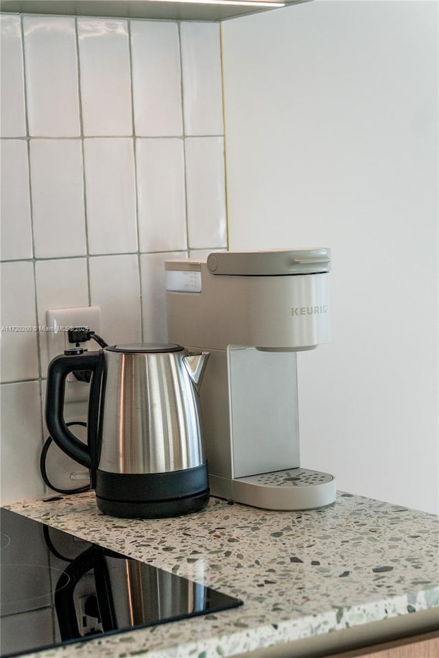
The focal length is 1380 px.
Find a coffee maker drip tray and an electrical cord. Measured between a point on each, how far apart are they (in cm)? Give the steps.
Coffee maker drip tray: pixel (279, 489), depth ~ 163.8 cm
Electrical cord: pixel (73, 338), depth ~ 174.1 cm
Gap in the image plane ~ 31.3 cm
Depth gap = 174.1 - 163.8 = 10.3 cm
Total distance = sqrt(gap in the image plane**2 + depth gap**2) = sqrt(31.3**2 + 10.3**2) = 33.0 cm
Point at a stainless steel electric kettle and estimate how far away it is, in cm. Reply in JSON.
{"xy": [136, 427], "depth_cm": 162.6}
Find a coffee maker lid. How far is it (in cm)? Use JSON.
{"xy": [270, 262], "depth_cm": 161.2}
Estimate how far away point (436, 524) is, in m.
1.577
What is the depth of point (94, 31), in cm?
177.8
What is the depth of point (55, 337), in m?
1.771
